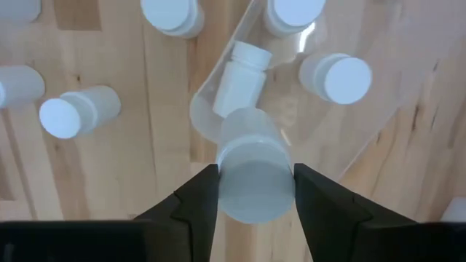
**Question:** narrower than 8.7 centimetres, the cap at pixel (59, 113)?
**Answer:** yep

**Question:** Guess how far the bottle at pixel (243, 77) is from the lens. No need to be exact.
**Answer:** It's 21 centimetres away.

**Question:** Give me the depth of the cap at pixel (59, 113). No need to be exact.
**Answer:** Its depth is about 20 centimetres.

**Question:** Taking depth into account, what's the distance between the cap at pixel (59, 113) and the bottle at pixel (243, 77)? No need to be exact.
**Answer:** It's about 16 centimetres.

